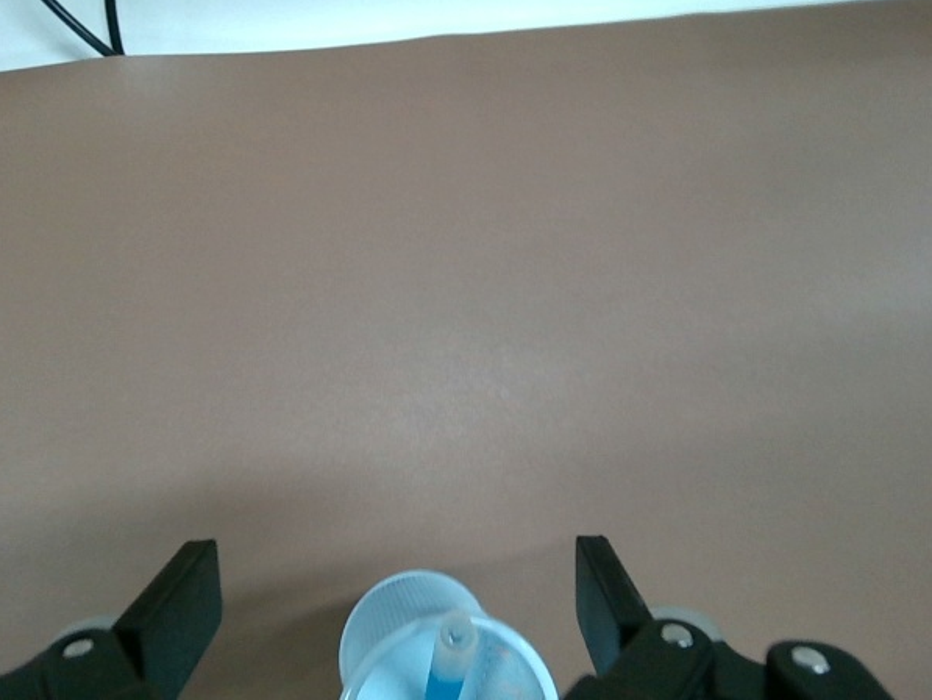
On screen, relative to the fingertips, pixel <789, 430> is higher.
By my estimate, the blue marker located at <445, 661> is 9 inches from the camera.
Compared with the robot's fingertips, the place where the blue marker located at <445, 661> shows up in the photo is lower.
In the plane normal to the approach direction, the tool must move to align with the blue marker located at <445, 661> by 1 inch right and 3 inches down.
